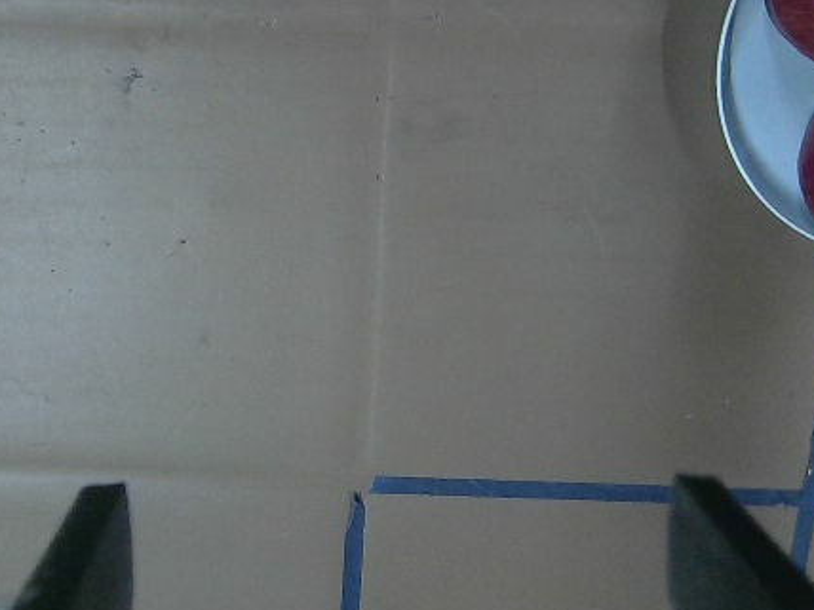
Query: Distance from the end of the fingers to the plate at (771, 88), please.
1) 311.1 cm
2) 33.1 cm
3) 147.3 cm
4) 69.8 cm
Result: 2) 33.1 cm
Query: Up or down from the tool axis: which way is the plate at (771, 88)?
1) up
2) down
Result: 1) up
